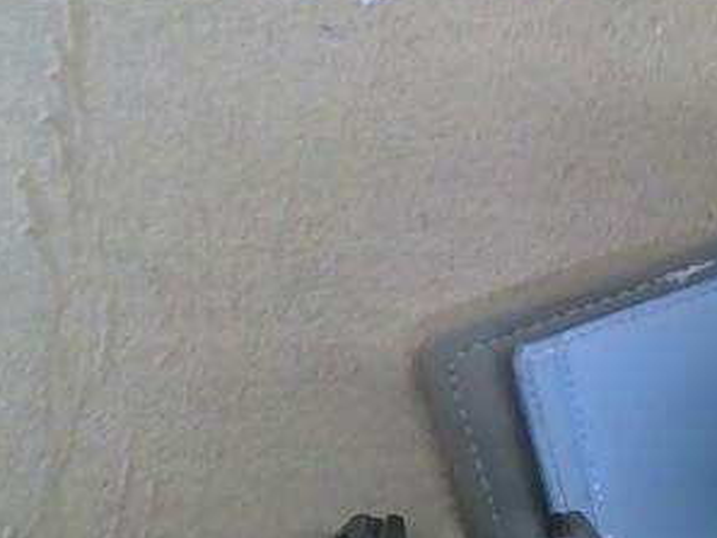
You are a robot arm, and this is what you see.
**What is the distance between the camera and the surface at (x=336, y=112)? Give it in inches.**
6

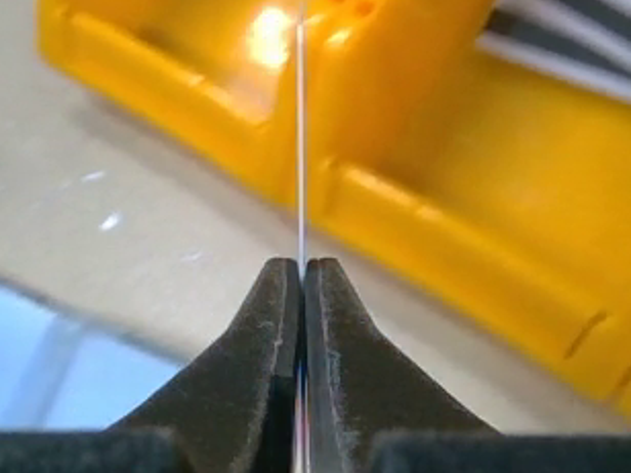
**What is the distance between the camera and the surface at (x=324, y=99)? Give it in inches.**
11

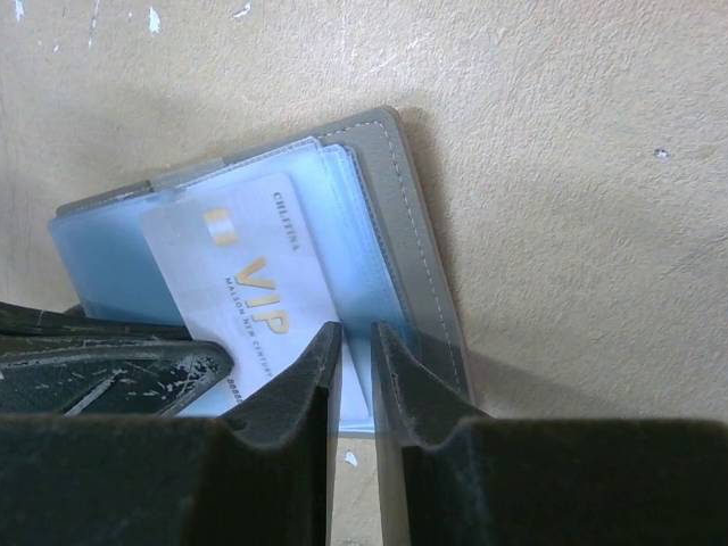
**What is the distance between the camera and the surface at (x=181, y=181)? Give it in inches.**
6

